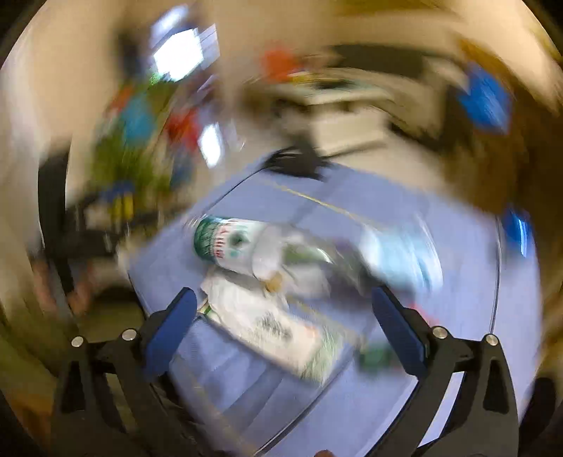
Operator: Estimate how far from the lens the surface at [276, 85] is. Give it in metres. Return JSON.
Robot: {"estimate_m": 1.438}
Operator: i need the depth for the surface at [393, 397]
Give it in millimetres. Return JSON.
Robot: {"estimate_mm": 134}
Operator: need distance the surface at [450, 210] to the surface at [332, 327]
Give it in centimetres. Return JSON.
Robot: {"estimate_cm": 26.4}
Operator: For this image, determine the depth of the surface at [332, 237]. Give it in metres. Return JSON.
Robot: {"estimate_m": 0.289}
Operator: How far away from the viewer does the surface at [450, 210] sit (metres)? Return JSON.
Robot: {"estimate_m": 0.272}
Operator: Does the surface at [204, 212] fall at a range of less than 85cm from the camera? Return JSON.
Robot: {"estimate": true}
